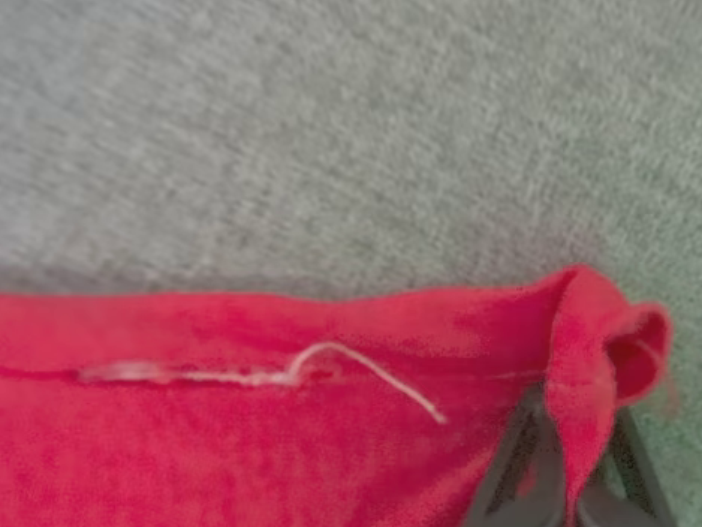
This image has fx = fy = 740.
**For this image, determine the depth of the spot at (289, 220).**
~124mm

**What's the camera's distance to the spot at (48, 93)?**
~141mm

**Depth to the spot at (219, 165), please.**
~130mm

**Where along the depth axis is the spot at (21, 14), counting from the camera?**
~145mm

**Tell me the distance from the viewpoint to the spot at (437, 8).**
~121mm

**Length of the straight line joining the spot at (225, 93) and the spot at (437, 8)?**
~37mm

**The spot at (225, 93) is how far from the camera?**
~133mm

